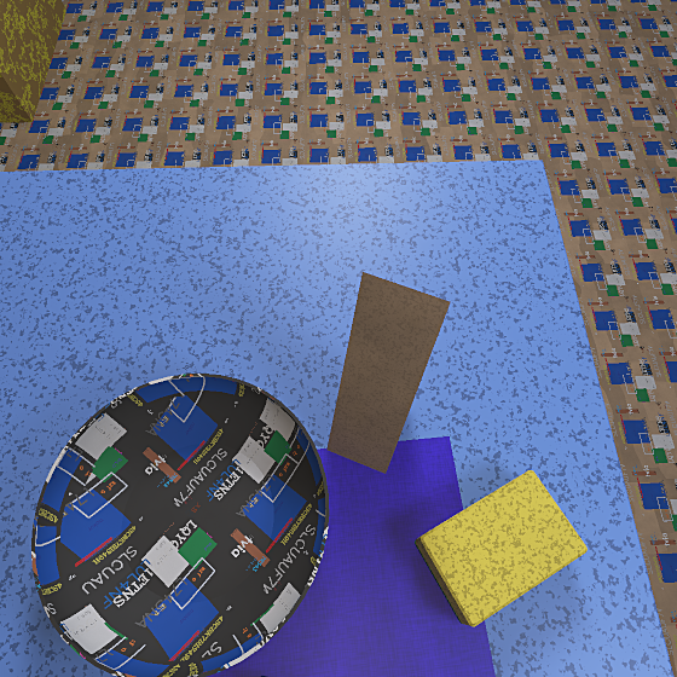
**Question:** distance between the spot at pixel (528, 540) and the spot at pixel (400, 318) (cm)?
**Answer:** 21.3 cm.

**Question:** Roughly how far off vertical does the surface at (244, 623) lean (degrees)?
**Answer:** 48 deg.

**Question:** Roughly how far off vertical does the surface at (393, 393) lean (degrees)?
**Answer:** 19 deg.

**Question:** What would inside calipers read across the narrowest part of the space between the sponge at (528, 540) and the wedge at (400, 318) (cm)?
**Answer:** 5.9 cm.

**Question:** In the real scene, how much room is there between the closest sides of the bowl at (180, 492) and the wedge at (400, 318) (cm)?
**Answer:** 2.6 cm.

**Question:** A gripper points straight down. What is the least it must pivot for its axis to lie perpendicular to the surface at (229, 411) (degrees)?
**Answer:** 41 deg.

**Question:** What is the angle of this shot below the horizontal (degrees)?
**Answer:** 65 deg.

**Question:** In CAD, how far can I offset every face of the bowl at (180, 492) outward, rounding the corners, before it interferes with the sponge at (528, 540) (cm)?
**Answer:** 7.4 cm.

